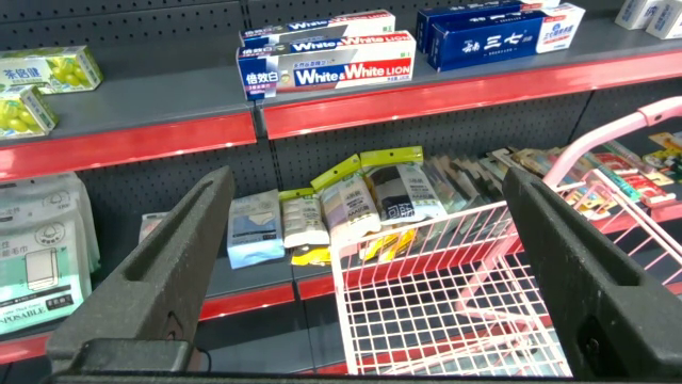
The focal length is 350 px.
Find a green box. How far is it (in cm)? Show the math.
Position in the image: (60, 68)
Opposite edges: (49, 48), (52, 93)
Size in pixels = √((52 - 49)² + (93 - 48)²) = 45 px
Actual size ≈ 6.0 cm
Depth = focal length · actual size / size in pixels = 350 · 6.0 / 45 = 46.7 cm
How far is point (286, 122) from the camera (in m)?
0.447
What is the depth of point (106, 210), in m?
0.876
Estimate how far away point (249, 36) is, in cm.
47.7
